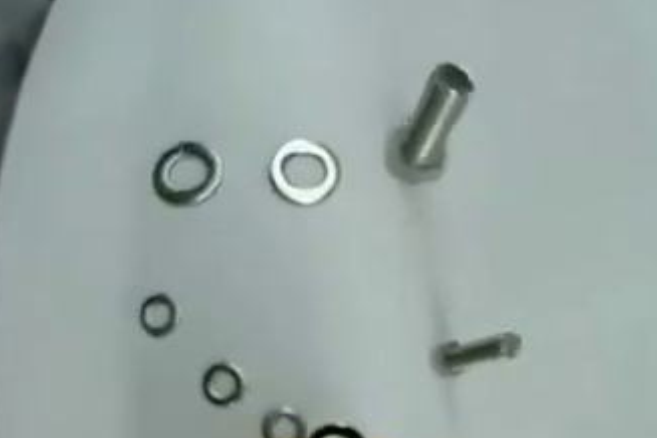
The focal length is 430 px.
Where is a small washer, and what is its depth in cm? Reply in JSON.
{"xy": [300, 147], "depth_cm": 21.6}
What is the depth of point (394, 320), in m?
0.193
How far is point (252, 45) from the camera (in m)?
0.237
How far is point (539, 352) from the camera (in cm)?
19.4
